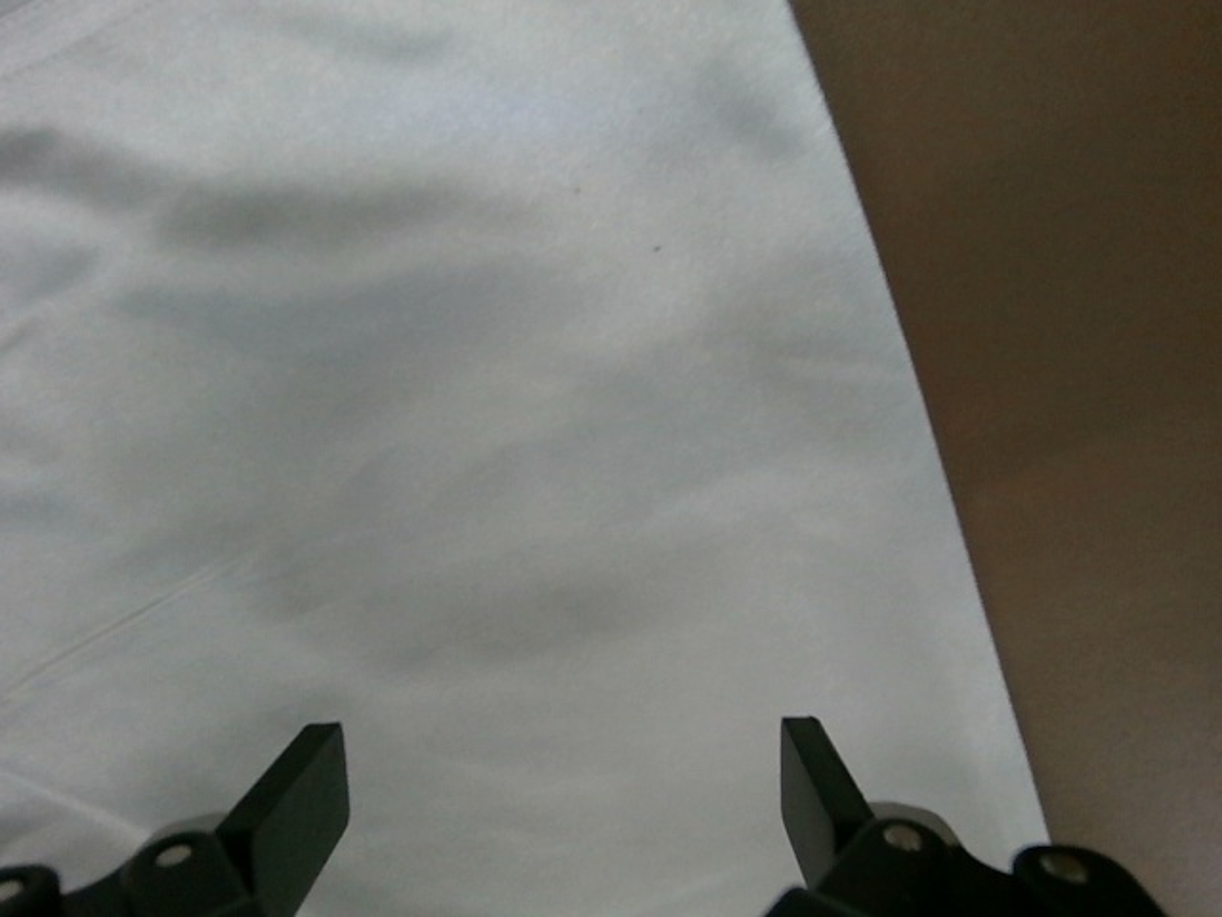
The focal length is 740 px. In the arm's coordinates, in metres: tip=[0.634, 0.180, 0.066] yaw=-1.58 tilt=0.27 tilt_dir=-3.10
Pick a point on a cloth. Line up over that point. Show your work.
Cloth: pixel (461, 400)
Where the gripper would land: (574, 564)
Offset right in the image: about -0.030 m
Offset up in the image: about 0.055 m
Image right, in the arm's axes = (cos(yaw), sin(yaw)) = (cos(-1.58), sin(-1.58)) = (-0.009, -1.000)
Image up, in the arm's axes = (-sin(yaw), cos(yaw)) = (1.000, -0.009)
Move = offset right * image right + offset up * image up = -0.030 * (-0.009, -1.000) + 0.055 * (1.000, -0.009) = (0.055, 0.030) m
Goal = tip + move = (0.634, 0.180) + (0.055, 0.030) = (0.689, 0.210) m
Distance to move = sqrt(0.055^2 + 0.030^2) = 0.063 m
Already lined up (within 0.02 m)? 0.063 >= 0.02, so no
